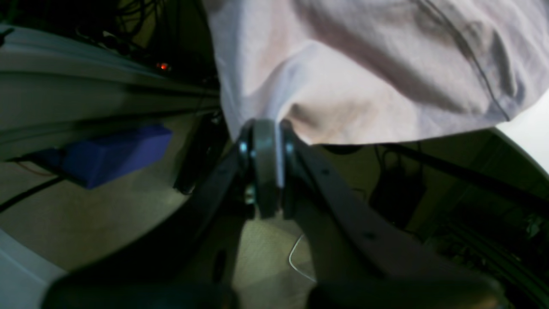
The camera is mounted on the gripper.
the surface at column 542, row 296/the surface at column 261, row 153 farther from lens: the surface at column 542, row 296
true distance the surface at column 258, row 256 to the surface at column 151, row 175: 57.4 cm
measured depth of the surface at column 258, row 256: 105.8 cm
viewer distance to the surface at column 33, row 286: 96.9 cm
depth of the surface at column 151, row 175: 92.9 cm
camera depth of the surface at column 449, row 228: 94.5 cm
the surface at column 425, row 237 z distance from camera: 101.7 cm
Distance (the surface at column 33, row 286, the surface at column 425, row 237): 168.7 cm
